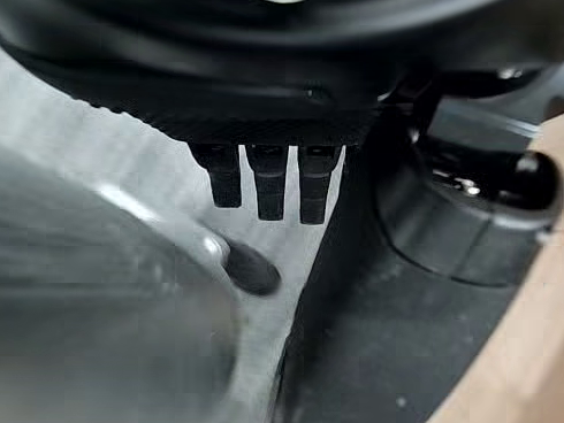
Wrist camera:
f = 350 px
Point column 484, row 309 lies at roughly 6 cm from the camera.
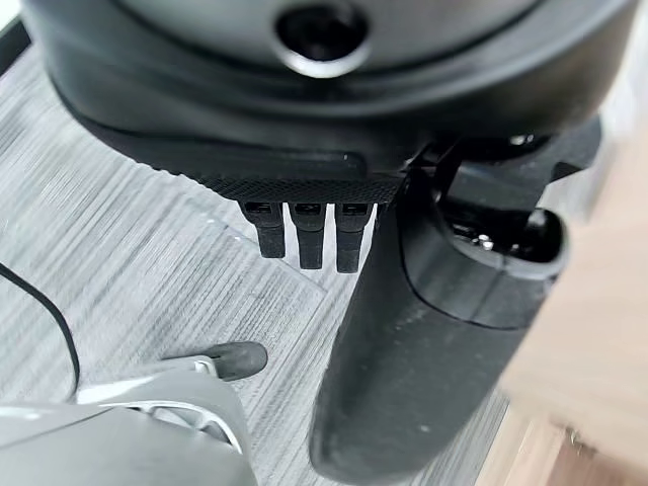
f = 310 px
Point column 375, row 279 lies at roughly 7 cm from the camera.
